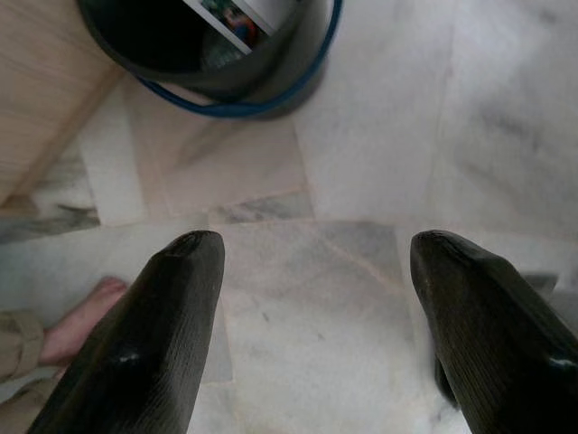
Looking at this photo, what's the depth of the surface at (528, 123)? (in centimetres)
56.3 cm

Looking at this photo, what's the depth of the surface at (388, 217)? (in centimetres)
60.3 cm

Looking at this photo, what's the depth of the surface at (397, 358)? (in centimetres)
60.2 cm

